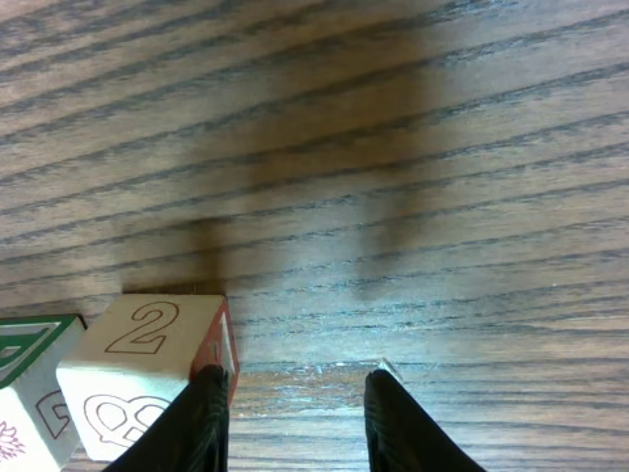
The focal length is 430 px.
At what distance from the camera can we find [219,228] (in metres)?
0.105

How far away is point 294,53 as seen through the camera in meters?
0.087

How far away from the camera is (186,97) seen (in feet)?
0.303

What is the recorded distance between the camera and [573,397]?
11.9 cm

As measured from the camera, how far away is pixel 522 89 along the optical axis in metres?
0.086

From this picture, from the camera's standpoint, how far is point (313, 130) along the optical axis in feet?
0.306

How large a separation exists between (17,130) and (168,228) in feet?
0.136

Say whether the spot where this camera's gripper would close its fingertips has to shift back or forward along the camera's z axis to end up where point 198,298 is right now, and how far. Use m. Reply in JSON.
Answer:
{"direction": "forward", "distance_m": 0.018}

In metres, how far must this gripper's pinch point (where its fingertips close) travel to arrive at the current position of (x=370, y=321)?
0.027

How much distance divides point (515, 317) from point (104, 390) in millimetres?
101

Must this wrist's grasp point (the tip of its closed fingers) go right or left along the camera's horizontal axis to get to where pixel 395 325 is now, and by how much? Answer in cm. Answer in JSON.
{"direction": "right", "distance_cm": 2.3}

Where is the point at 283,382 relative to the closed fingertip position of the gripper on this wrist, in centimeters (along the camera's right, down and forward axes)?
(-0.8, 0.9, 3.1)

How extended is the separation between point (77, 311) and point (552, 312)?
12.9cm

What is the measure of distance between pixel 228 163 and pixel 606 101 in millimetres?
81

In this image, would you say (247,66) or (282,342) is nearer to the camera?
(247,66)

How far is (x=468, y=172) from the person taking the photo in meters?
0.095

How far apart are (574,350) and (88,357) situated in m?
0.122

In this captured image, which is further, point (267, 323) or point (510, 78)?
point (267, 323)

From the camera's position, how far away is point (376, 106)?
0.090 meters

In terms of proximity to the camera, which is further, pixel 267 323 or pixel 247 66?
pixel 267 323

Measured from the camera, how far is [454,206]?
0.322 feet

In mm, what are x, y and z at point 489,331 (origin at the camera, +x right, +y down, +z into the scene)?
(46, 25, 112)

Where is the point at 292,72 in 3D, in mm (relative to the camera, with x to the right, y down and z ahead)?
(-5, -34, 88)

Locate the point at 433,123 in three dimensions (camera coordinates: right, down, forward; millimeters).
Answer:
(25, -24, 91)

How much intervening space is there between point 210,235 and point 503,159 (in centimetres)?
7.1
